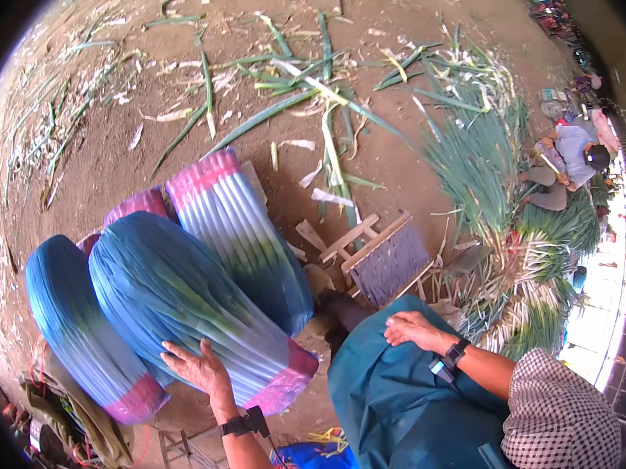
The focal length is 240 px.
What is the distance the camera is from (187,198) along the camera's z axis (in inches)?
26.57

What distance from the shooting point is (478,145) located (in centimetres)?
106.8

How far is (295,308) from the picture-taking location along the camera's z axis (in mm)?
736

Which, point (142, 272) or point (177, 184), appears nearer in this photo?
point (142, 272)

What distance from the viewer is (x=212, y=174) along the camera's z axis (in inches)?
27.74

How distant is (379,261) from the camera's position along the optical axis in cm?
79.7

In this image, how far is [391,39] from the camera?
1057mm

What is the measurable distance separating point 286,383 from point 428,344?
390 mm

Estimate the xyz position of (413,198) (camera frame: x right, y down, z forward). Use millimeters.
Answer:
(498, -181, 1120)

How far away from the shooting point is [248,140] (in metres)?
0.89

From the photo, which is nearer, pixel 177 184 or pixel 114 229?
pixel 114 229

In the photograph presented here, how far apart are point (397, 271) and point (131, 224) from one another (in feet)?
2.69

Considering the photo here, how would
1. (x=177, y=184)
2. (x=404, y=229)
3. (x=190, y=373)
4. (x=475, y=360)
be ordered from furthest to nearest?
(x=404, y=229)
(x=177, y=184)
(x=190, y=373)
(x=475, y=360)

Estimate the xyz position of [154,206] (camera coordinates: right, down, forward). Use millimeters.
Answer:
(-519, -96, 661)

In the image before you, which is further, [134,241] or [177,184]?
[177,184]

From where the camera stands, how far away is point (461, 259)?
3.847ft

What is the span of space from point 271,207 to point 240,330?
1.757ft

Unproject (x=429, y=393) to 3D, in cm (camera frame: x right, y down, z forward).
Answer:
(25.0, 34.8, 39.5)

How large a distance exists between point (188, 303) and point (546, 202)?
223.5 cm

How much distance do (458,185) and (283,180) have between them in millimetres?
913

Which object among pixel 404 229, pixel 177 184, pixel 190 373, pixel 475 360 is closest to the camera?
pixel 475 360

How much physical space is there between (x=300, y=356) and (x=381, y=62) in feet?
4.62

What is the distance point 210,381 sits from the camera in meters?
0.38
